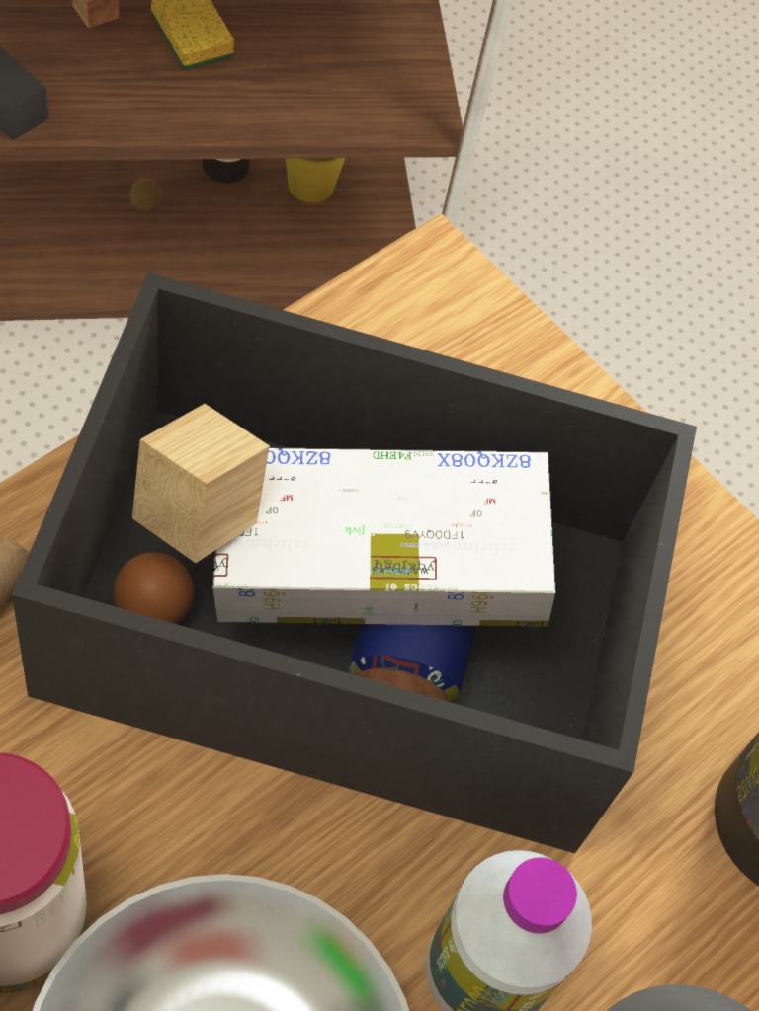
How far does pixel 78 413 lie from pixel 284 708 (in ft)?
3.796

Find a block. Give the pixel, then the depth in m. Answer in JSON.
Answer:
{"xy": [200, 482], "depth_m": 0.769}

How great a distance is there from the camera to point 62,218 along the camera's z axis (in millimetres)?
2009

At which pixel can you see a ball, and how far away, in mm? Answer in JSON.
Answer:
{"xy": [154, 587], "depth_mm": 856}

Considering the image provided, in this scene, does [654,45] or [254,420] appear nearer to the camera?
[254,420]

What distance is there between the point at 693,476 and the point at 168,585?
331 millimetres

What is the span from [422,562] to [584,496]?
144 millimetres

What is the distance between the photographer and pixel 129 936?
2.580 ft

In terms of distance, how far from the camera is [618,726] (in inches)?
30.77

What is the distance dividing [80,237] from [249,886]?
1342 mm

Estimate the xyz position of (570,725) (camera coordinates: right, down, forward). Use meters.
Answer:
(0.104, 0.120, 0.891)

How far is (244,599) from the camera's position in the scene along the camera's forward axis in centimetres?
82.1

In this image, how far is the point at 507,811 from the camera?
2.730 ft

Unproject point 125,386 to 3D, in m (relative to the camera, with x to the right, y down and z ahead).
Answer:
(-0.131, -0.061, 0.844)

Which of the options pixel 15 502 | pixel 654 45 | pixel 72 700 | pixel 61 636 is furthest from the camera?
pixel 654 45

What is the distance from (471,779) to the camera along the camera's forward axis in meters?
0.809

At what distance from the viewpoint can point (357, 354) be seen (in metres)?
0.864

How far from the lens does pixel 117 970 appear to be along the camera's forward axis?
0.784 m

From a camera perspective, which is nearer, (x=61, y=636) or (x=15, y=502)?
(x=61, y=636)
